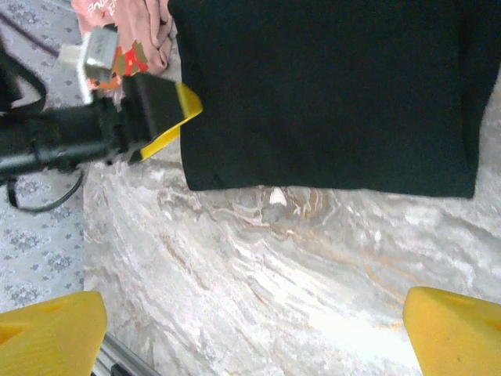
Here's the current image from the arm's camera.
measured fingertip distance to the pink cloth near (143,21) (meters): 0.45
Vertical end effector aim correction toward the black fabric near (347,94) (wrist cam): up
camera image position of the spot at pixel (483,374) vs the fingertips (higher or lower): lower
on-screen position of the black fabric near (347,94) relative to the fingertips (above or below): above
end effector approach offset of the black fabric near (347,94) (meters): 0.19
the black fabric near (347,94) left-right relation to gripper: right
